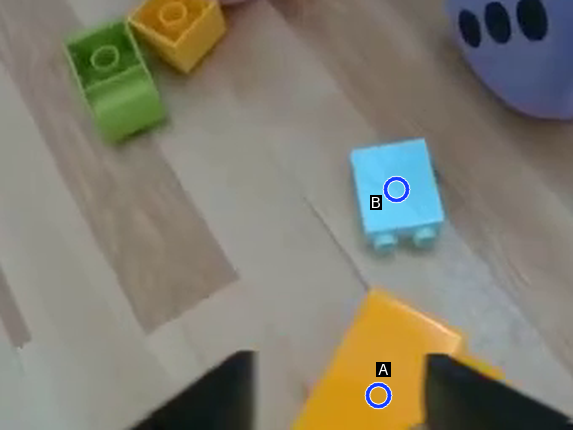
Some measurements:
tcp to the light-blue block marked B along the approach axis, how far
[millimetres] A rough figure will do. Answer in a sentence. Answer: To be level with the light-blue block marked B, the gripper must still advance 126 mm.
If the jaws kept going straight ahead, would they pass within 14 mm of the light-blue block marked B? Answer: No
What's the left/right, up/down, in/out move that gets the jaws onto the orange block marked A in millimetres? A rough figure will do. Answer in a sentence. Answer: The end effector reaches the orange block marked A with its fingertips after moving 18 mm right, 43 mm down and 61 mm forward.
